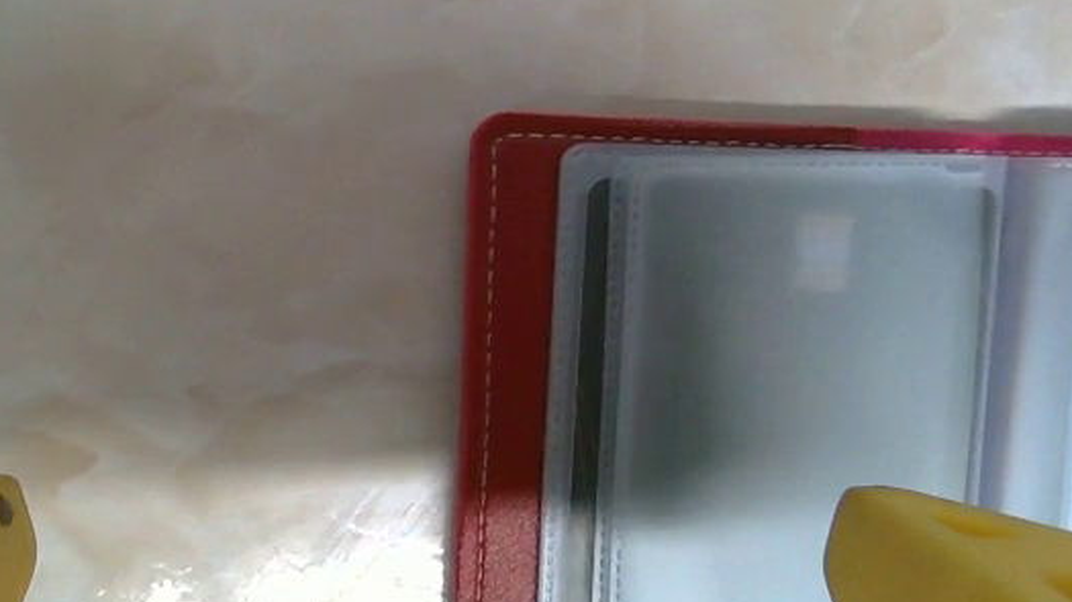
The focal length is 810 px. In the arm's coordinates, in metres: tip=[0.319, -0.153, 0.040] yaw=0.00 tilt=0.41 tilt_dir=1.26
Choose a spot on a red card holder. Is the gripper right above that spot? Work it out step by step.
Red card holder: at (515, 152)
Spot straight below the gripper: (405, 444)
Gap right in the image: about 0.015 m
Gap up in the image: about 0.044 m
Image right, in the arm's axes = (cos(yaw), sin(yaw)) = (cos(0.00), sin(0.00)) = (1.000, 0.000)
Image up, in the arm's axes = (-sin(yaw), cos(yaw)) = (0.000, 1.000)
Move = gap right * image right + gap up * image up = 0.015 * (1.000, 0.000) + 0.044 * (0.000, 1.000) = (0.015, 0.044) m
Goal = tip + move = (0.319, -0.153) + (0.015, 0.044) = (0.334, -0.109) m
Distance to move = sqrt(0.015^2 + 0.044^2) = 0.046 m
Lined up (within 0.02 m)? 0.046 >= 0.02, so no
